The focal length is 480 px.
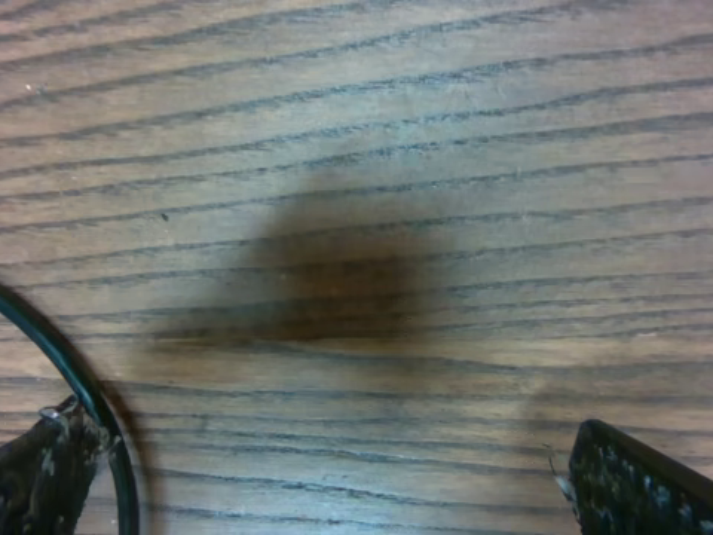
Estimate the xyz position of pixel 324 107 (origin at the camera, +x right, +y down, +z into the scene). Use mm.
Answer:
(-8, -39, 116)

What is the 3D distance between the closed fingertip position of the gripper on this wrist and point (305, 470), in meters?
0.034

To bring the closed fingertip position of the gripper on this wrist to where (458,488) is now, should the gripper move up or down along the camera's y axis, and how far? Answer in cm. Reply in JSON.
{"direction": "down", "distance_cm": 2.1}

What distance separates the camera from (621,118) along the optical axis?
11.6cm

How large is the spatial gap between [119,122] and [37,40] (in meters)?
0.029

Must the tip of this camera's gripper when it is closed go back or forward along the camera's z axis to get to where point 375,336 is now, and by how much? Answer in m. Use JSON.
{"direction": "forward", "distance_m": 0.025}

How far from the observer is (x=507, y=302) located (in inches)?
4.69

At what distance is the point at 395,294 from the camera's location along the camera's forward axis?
0.119 meters

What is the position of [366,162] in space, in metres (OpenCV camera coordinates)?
(0.002, -0.025, 0.117)

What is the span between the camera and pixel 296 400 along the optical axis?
0.397ft

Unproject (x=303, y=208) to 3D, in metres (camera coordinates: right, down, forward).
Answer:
(-0.013, -0.014, 0.118)

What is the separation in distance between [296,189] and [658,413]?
0.105 metres

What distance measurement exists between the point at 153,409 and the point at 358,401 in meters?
0.053

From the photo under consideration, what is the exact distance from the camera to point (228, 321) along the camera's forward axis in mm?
120

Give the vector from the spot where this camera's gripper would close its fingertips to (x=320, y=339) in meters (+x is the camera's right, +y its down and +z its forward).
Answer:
(-0.006, -0.016, 0.025)

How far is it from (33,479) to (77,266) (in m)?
0.061

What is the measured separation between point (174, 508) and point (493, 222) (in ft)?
0.359

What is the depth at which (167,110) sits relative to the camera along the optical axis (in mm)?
116

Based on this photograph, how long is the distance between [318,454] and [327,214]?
2.38 inches

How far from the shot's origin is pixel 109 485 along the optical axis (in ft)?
0.405

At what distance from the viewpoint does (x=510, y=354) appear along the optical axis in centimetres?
12.0

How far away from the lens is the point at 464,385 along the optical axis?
0.121m
